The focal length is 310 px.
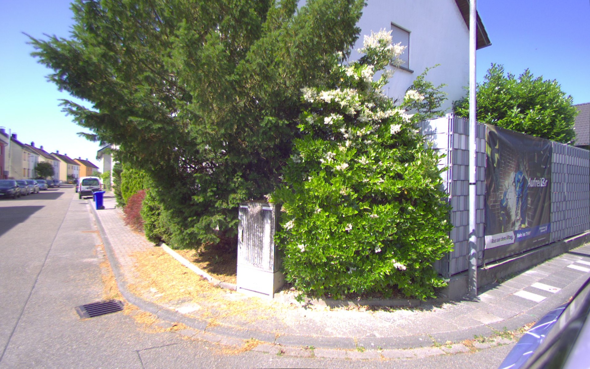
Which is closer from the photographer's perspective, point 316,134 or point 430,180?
point 430,180

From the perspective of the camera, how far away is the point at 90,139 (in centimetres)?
440

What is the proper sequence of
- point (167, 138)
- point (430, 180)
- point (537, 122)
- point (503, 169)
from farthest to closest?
point (537, 122) > point (503, 169) > point (167, 138) > point (430, 180)

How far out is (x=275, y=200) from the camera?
12.7 feet

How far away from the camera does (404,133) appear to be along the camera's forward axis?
3938 mm

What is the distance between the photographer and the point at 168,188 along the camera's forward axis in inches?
185

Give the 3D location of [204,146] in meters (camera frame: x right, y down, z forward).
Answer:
(-1.01, -0.38, 3.54)

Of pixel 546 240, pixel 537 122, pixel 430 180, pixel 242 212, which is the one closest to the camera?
pixel 430 180

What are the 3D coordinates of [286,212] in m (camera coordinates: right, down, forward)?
(-0.05, 0.36, 3.72)

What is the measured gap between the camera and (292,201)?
3.73 meters

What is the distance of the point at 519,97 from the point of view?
1069 cm

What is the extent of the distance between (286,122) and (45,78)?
2841mm

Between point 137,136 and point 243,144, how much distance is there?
1426 mm

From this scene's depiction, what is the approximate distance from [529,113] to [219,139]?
1185cm

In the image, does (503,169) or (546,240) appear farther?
(546,240)

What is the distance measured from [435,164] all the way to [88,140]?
15.4 feet

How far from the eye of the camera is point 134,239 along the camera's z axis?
796 centimetres

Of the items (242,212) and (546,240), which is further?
(546,240)

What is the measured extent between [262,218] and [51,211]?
51.8ft

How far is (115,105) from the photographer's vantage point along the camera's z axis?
3.99 meters

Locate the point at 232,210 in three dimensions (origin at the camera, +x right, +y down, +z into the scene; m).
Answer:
(-0.85, 0.41, 4.42)

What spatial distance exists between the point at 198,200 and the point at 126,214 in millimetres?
6904

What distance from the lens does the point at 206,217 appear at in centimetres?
423
